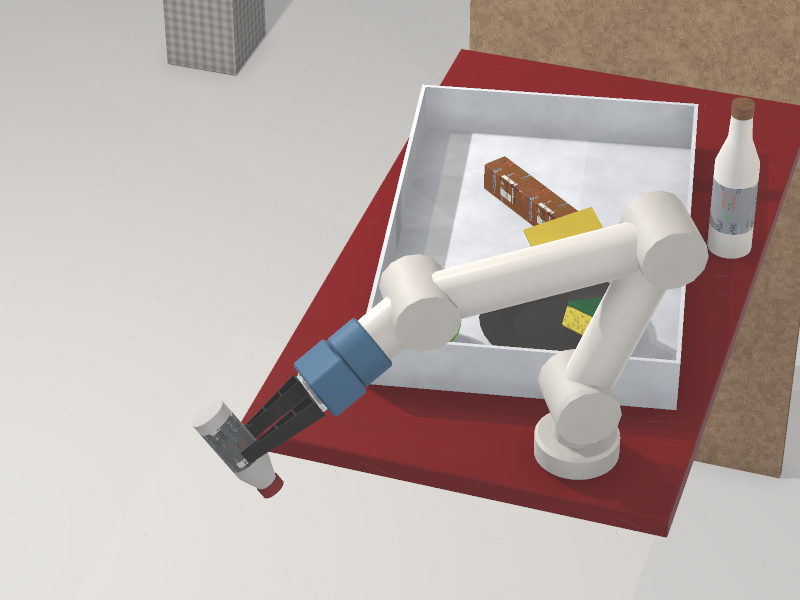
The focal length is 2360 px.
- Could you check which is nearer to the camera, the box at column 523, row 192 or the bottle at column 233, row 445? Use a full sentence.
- Of the box at column 523, row 192 and the bottle at column 233, row 445, the shallower in depth is the bottle.
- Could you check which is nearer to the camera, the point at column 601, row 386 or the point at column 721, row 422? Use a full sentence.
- Of the point at column 601, row 386 and the point at column 721, row 422, the shallower in depth is the point at column 601, row 386.
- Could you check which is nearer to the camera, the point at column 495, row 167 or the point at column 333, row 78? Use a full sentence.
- Of the point at column 495, row 167 and the point at column 333, row 78, the shallower in depth is the point at column 495, row 167.
